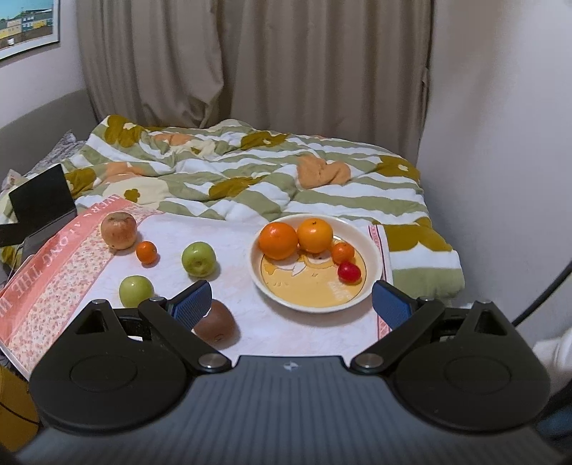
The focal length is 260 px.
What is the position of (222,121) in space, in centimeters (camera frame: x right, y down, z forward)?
(-40.6, -59.7, 150.3)

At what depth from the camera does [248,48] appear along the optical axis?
1.201m

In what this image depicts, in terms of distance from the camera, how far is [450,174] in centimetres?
95.7

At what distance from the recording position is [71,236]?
0.426m

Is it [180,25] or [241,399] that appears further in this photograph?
[180,25]

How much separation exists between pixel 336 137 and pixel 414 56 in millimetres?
670

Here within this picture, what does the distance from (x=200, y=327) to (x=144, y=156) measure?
3.368ft

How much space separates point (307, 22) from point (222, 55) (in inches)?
19.17

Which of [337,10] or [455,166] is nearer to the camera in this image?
[455,166]

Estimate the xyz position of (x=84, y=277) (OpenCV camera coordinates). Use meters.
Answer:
(-0.360, 0.100, 0.360)

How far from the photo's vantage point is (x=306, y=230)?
41.3 centimetres

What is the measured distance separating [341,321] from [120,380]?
32.6cm

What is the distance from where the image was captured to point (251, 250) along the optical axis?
39.2 cm

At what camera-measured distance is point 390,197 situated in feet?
2.947

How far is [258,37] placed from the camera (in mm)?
1176

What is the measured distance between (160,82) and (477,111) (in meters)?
1.576

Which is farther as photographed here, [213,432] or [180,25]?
[180,25]

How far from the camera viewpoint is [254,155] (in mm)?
1144

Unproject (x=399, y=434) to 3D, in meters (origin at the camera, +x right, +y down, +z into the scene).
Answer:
(0.020, 0.039, 0.033)

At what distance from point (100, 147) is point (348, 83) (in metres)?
1.330

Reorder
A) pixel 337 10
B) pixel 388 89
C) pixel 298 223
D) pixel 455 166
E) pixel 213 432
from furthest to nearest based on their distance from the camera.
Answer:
pixel 388 89
pixel 337 10
pixel 455 166
pixel 298 223
pixel 213 432

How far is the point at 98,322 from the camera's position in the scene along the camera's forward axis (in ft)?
0.234

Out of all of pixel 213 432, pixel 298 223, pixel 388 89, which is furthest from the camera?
pixel 388 89
